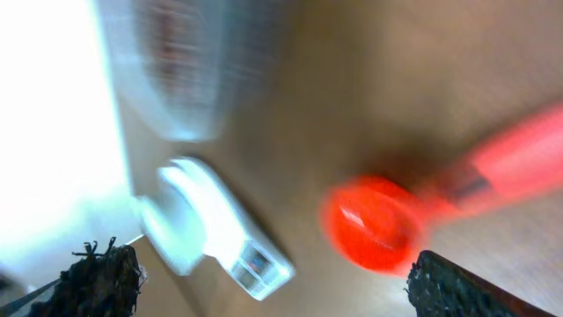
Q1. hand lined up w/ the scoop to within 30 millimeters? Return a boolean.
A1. False

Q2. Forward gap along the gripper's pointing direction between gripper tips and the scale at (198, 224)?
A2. Approx. 211 millimeters.

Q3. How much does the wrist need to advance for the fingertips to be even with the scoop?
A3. Approx. 81 millimeters.

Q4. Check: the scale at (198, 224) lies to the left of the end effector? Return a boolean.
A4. True

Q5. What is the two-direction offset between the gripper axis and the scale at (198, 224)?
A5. 100 millimeters to the left / 148 millimeters down.

